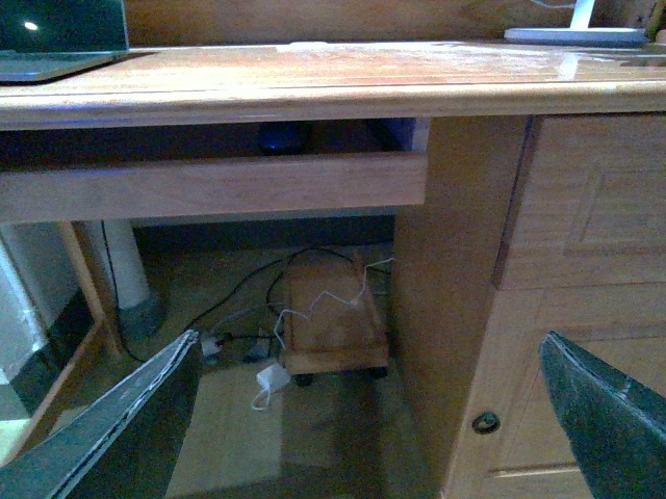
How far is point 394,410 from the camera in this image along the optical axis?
93.1cm

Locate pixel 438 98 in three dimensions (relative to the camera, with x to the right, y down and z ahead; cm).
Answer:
(8.9, -13.3, 35.1)

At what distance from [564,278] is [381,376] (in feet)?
2.024

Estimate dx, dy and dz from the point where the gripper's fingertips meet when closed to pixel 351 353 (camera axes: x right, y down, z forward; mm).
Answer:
(35, 218, 902)

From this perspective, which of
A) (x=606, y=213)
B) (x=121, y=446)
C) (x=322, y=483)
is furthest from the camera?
(x=322, y=483)

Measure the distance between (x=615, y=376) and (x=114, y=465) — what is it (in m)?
0.093

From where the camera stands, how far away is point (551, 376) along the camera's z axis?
0.097 metres

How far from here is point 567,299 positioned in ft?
1.605

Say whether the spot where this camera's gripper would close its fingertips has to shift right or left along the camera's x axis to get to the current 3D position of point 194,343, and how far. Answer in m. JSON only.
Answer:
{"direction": "left", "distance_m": 0.040}

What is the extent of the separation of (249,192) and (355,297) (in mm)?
846

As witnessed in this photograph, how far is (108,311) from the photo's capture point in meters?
1.062

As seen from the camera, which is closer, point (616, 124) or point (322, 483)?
point (616, 124)

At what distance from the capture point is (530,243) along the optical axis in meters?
0.446

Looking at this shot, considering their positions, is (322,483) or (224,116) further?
(322,483)

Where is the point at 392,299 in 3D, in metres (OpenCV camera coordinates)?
(0.148, 0.113, 1.034)

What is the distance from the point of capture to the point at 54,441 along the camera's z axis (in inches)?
2.57

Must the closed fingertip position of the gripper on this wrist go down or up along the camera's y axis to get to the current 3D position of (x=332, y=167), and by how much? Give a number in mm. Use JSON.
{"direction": "up", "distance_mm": 98}

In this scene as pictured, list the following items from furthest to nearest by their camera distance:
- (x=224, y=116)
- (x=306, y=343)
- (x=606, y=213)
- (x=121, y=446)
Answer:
(x=306, y=343), (x=606, y=213), (x=224, y=116), (x=121, y=446)

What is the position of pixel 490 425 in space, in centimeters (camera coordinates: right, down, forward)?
(23.0, 25.1, 60.2)

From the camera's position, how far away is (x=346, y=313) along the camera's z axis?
1.120 m

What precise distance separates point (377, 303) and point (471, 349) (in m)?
0.681

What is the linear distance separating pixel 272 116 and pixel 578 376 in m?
0.316

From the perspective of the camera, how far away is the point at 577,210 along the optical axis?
0.427 m

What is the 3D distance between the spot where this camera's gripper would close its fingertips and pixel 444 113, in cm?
31.2

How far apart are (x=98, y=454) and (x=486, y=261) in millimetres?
494

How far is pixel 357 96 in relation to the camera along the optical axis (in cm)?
34.6

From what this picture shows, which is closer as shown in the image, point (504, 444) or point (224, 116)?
point (224, 116)
